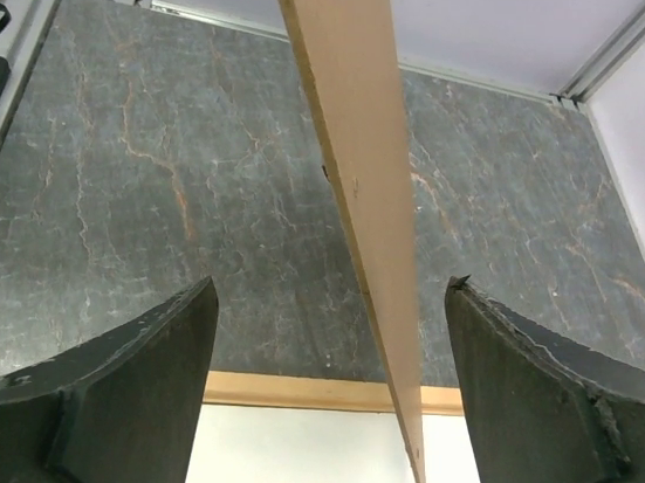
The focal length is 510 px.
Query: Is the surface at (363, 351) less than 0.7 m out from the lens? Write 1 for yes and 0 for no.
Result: 1
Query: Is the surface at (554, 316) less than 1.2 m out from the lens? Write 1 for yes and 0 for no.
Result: 1
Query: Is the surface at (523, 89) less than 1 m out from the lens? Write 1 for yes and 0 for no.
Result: 1
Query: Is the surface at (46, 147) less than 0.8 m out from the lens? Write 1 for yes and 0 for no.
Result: 1
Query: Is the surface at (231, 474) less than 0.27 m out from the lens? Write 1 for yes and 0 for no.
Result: 0
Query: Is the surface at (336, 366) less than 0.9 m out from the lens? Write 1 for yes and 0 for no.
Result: 1
